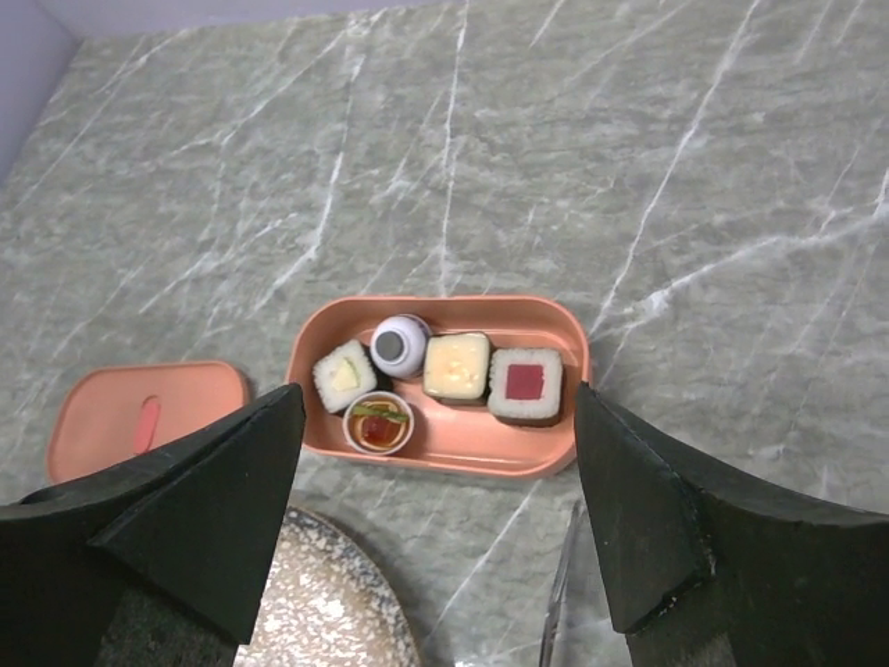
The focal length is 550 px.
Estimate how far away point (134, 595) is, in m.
0.07
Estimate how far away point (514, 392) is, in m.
0.31
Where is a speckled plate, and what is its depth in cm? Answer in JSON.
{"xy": [331, 612], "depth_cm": 32.2}
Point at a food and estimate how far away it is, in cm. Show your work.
Pixel: (525, 374)
Endpoints: (523, 424), (527, 350)
Span in the image = √((527 − 523)² + (424 − 350)²) = 74 px
True span ≈ 4.3 cm
Depth = focal length × true span / span in the image = 550 × 4.3 / 74 = 32.0 cm
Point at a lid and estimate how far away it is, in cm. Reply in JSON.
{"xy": [125, 410], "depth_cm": 43.5}
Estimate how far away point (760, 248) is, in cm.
32.4
